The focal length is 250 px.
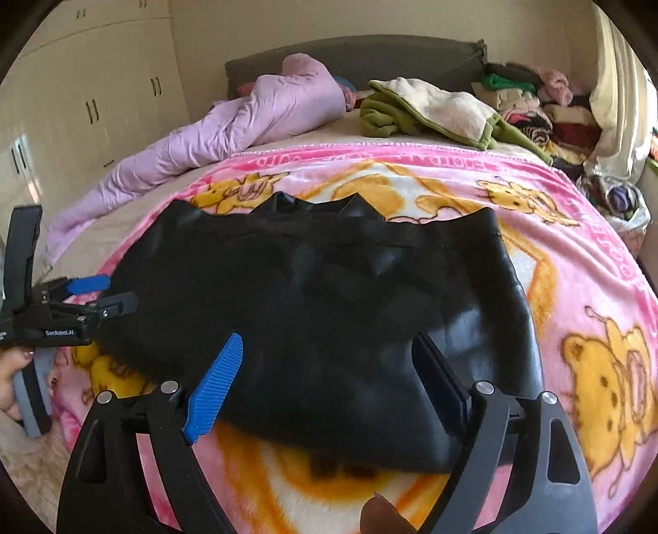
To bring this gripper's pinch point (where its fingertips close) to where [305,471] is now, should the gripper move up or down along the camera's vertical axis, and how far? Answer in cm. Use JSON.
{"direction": "down", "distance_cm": 9.5}

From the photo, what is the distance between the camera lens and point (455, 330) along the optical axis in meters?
0.160

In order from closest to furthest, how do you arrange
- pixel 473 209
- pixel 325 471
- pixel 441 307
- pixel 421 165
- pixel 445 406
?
1. pixel 445 406
2. pixel 325 471
3. pixel 441 307
4. pixel 473 209
5. pixel 421 165

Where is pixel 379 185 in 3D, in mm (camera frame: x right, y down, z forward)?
(93, -152, 428)

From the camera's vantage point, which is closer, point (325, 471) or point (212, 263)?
point (325, 471)

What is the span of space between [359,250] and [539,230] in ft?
0.963

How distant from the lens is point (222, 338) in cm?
18.5

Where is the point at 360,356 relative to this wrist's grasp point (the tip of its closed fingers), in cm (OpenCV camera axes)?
(2.1, 2.2, 3.3)

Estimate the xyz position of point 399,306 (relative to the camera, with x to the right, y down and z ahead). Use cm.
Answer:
(5.5, 2.8, 18.7)

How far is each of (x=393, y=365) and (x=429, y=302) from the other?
5.8 cm

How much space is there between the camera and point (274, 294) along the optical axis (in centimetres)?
21.0

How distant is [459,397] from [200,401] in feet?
0.274

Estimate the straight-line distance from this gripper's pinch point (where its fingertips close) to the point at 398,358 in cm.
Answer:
5.8

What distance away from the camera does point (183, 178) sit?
749 mm

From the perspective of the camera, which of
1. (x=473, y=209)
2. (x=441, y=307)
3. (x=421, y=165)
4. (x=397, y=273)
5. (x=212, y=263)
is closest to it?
(x=441, y=307)

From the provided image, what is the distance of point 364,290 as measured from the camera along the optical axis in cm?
20.6

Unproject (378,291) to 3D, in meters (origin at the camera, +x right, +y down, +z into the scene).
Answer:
(0.041, 0.018, 0.201)

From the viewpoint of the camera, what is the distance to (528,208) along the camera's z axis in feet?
1.087

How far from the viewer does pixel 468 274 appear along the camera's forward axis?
0.618ft

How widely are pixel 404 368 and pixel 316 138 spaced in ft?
2.907

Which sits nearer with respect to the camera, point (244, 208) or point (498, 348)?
point (498, 348)

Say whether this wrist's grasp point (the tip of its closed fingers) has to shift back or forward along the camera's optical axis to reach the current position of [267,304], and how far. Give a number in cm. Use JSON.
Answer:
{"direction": "forward", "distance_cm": 7.4}

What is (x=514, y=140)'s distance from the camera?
0.682 m

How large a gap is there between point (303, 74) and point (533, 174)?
98.2 centimetres

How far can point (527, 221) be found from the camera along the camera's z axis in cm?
29.2

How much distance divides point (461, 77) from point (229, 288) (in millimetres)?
2051
